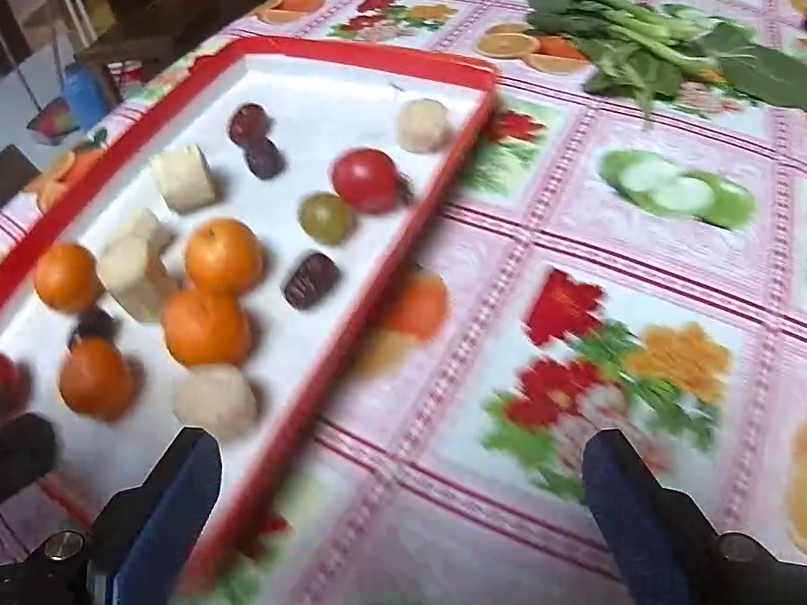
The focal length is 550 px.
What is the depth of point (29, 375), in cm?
22.8
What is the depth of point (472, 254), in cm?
24.3
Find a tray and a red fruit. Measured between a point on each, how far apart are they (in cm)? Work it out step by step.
Tray: pixel (333, 98), depth ~ 33.4 cm
Red fruit: pixel (363, 174), depth ~ 24.6 cm
Offset across the image ~ 7.4 cm
Depth offset = 33.4 - 24.6 = 8.8 cm
Distance = sqrt(offset across the image**2 + depth offset**2) = sqrt(7.4**2 + 8.8**2) = 11.5 cm
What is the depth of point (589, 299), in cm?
21.8
